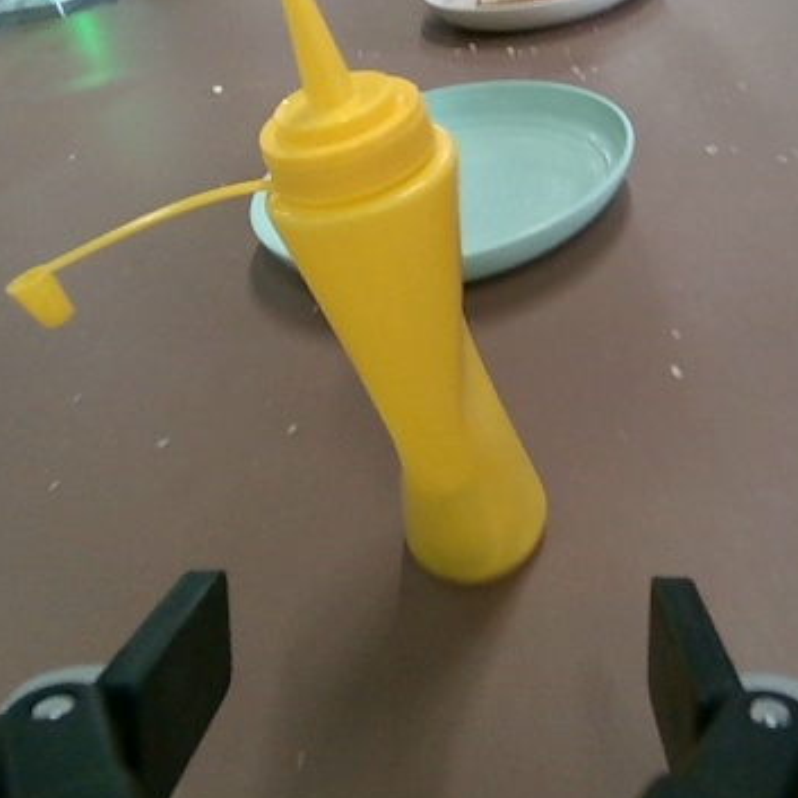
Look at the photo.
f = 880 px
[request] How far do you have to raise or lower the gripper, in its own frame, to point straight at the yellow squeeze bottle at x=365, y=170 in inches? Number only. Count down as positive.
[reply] -3.2
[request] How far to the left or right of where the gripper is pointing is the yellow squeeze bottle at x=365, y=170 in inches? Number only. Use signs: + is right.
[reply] -0.7
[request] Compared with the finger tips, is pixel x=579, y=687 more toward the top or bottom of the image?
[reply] bottom
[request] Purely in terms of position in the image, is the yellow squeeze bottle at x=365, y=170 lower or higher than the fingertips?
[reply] higher
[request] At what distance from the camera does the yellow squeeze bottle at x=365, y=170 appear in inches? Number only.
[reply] 7.0
